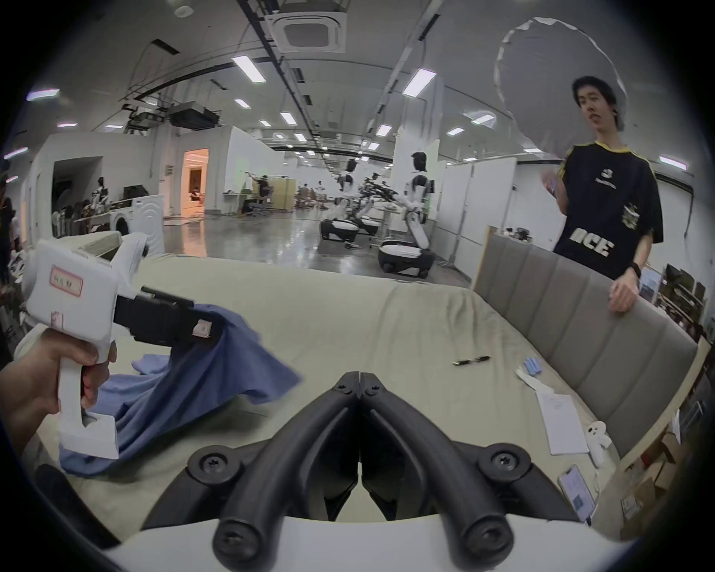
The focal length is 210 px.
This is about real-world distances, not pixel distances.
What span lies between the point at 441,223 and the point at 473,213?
1.02 m

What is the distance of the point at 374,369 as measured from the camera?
0.46 meters

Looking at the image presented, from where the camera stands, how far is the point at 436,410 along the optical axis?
36.7cm

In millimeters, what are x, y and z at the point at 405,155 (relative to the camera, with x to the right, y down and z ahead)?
(1325, -3626, 5070)

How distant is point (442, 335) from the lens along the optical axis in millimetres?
631

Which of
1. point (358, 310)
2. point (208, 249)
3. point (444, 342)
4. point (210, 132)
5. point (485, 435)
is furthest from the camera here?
point (210, 132)

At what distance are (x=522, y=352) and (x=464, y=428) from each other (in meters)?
0.42

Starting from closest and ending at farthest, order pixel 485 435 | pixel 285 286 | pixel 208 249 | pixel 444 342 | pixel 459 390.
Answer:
1. pixel 485 435
2. pixel 459 390
3. pixel 444 342
4. pixel 285 286
5. pixel 208 249

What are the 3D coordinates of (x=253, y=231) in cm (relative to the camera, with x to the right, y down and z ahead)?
(-226.5, -120.1, 415.2)

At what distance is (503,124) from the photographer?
478.4 centimetres

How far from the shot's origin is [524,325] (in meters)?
0.66

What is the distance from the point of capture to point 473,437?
302 millimetres

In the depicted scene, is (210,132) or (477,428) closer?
(477,428)

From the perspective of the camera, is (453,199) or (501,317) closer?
(501,317)

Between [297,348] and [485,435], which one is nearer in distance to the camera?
[485,435]

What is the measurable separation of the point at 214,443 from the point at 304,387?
0.21m

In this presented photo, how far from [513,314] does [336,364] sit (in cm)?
76.3

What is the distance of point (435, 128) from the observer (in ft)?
15.17

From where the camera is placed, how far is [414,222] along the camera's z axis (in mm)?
2475

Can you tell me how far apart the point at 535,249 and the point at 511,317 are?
1.003 ft

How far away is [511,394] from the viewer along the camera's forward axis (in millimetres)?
396

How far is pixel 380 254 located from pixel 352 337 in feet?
7.14

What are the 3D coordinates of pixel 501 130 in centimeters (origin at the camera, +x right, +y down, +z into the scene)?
(525.8, -569.5, 512.5)
